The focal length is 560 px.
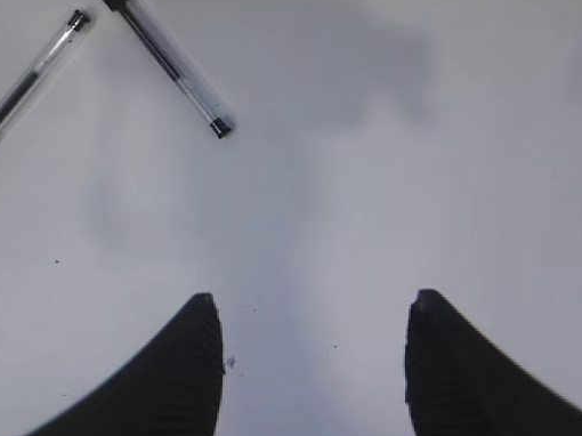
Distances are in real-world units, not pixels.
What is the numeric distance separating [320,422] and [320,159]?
0.141 metres

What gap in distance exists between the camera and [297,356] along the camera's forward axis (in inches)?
11.93

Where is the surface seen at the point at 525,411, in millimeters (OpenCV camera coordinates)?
(31, 25, 74)

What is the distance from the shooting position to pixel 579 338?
28.6 cm

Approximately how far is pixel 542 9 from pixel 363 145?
108 mm

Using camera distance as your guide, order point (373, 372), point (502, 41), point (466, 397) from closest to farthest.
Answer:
point (466, 397) → point (502, 41) → point (373, 372)

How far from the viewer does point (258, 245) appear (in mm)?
297

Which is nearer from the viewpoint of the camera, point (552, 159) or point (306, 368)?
point (552, 159)

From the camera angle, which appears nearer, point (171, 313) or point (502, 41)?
point (502, 41)

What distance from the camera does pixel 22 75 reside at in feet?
0.972

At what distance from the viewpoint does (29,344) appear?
0.318 metres

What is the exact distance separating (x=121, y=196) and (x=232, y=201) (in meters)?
0.059

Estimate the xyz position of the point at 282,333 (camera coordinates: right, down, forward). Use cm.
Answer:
(-0.4, 6.2, 30.2)

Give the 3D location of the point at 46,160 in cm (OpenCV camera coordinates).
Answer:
(-12.9, -3.1, 30.2)

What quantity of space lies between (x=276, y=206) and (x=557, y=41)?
0.161 metres

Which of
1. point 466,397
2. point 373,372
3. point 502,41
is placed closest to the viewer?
point 466,397

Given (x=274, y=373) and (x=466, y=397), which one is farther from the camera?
(x=274, y=373)

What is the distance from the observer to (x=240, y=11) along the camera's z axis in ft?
0.920

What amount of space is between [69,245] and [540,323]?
0.821 feet

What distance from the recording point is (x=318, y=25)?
0.277 metres

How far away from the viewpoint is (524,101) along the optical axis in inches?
10.71

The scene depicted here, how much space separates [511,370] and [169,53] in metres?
0.248

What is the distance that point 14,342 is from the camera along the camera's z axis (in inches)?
12.54
